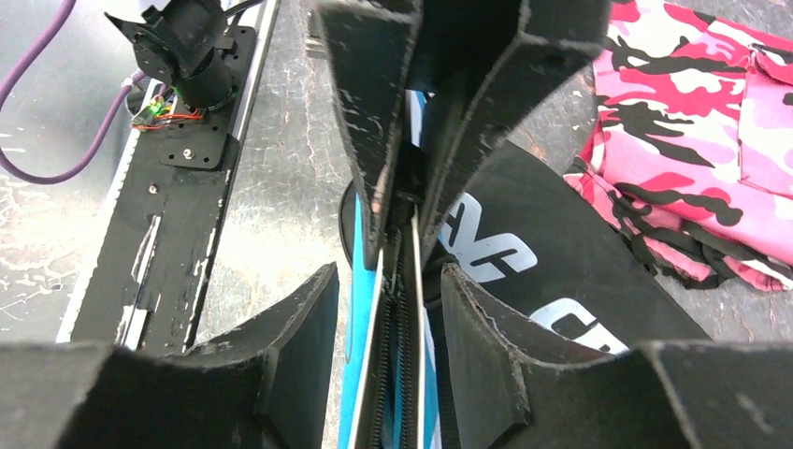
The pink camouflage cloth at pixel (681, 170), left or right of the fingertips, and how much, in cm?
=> Right 28.0 cm
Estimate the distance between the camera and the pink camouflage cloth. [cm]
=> 38.9 cm
